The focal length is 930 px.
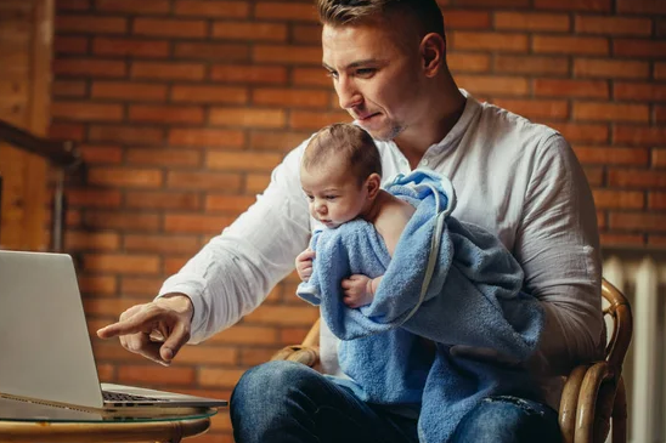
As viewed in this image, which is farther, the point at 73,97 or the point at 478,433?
the point at 73,97

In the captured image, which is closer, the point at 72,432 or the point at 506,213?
the point at 72,432

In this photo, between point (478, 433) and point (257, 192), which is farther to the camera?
point (257, 192)

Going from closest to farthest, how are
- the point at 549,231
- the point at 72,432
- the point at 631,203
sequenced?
the point at 72,432
the point at 549,231
the point at 631,203

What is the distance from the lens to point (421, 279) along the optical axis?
4.35ft

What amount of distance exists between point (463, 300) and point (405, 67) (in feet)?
1.49

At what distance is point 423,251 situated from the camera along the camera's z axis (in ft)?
4.36

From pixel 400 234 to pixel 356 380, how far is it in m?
0.29

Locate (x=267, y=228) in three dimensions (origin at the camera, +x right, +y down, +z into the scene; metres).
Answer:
(-0.12, 0.01, 1.77)

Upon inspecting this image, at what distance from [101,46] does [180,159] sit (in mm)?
483

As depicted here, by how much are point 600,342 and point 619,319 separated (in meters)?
0.22

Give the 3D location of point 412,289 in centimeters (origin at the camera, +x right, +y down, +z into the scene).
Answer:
(11, 10, 132)

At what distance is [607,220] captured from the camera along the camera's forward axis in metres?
3.18

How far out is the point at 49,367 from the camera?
1.31 meters

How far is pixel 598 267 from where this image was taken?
5.17 ft

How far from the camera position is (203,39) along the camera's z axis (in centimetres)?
324

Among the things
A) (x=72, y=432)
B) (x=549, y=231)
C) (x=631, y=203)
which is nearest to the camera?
(x=72, y=432)

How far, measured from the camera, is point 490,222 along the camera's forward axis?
1.59 meters

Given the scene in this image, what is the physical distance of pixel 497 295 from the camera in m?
1.40

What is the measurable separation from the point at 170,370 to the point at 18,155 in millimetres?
966

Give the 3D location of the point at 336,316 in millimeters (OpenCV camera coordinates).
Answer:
(5, 142, 1401)

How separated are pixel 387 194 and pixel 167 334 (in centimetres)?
41

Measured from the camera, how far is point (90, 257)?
321cm
